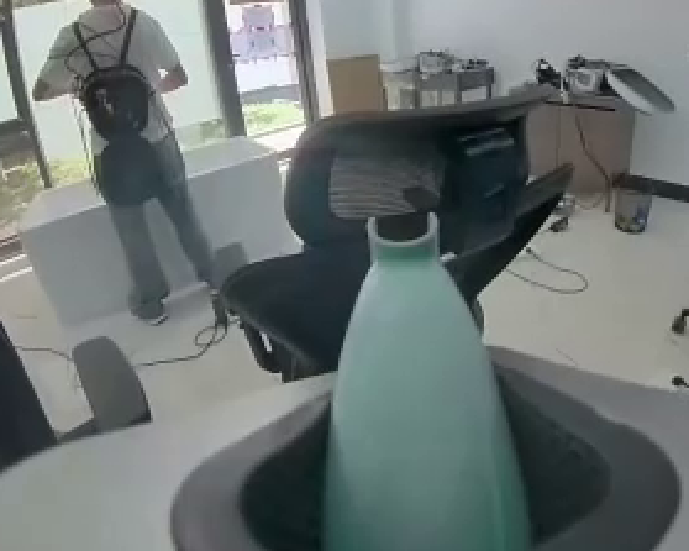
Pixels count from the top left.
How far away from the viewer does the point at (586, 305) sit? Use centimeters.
219.7 centimeters
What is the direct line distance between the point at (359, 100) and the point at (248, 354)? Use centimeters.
432.7 centimeters
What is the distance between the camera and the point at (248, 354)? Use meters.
2.519 meters
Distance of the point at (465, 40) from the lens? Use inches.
163.6 inches
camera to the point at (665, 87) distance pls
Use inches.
99.4 inches
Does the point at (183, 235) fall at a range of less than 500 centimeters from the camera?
yes
